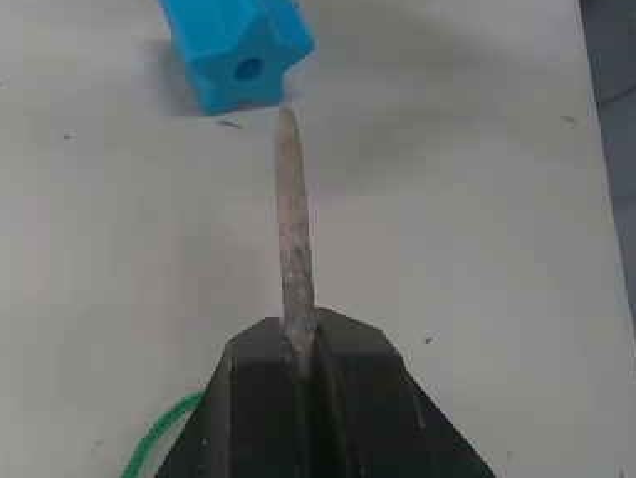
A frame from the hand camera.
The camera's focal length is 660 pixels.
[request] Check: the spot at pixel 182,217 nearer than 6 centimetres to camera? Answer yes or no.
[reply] No.
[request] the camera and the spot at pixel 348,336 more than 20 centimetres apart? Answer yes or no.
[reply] No.
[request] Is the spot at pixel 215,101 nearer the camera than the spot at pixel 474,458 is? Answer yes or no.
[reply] No.
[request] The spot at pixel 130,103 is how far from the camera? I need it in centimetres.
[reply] Its depth is about 16.1 centimetres.
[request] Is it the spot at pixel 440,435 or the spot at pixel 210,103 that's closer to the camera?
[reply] That's the spot at pixel 440,435.
